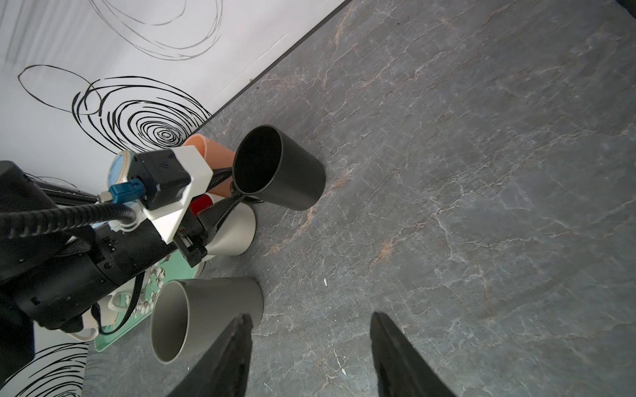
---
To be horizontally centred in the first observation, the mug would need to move right.
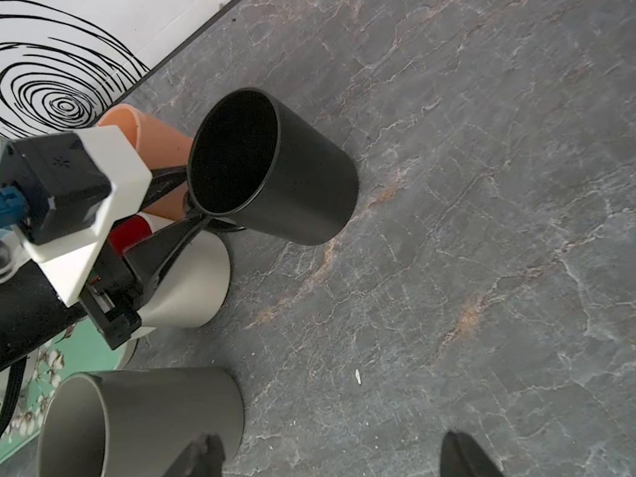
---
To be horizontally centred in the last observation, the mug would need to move right.
